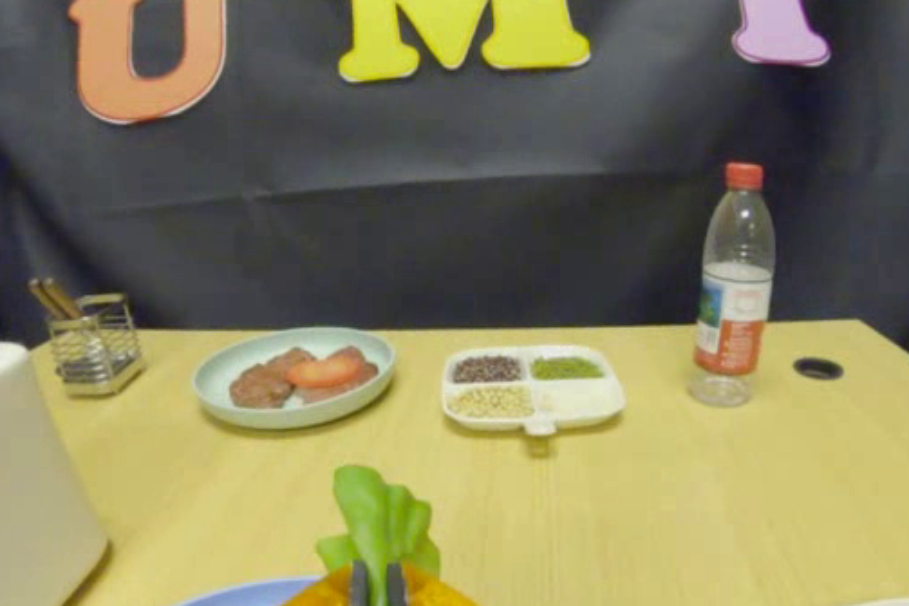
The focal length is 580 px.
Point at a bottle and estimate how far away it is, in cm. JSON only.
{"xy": [736, 255], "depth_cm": 42.6}
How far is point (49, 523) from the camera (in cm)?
26.4
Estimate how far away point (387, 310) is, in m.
0.863
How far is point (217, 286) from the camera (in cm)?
89.0
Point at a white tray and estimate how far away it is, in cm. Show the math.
Pixel: (568, 400)
Endpoints: (441, 395), (620, 387)
Apparent span = √((620 - 441)² + (395 - 387)²) = 179 px
Physical span ≈ 16.5 cm
Depth = focal length × physical span / apparent span = 580 × 16.5 / 179 = 53.5 cm
